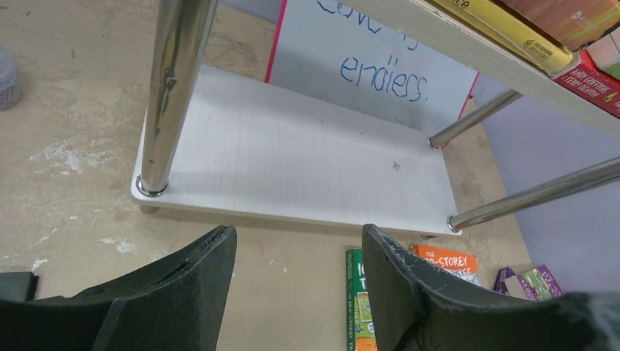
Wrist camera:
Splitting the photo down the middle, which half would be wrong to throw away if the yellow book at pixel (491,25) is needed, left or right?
right
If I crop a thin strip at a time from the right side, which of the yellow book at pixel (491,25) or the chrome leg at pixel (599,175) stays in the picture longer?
the yellow book
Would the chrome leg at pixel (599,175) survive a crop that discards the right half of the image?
no
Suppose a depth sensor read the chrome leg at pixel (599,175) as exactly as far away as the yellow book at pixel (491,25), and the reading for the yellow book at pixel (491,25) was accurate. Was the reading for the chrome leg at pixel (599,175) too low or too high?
too low
